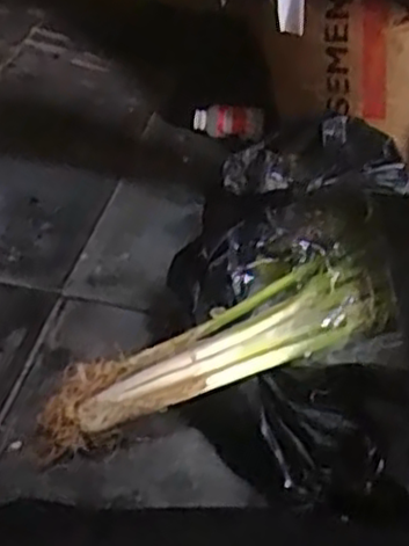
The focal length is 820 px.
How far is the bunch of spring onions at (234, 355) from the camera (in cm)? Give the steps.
Edges: (38, 425), (373, 284)
Real size ≈ 24.7 cm
Size in the image = sqrt((373 - 38)^2 + (425 - 284)^2) = 363 px
Distance from the camera = focal length * real size / size in the image = 820 * 24.7 / 363 = 55.8 cm
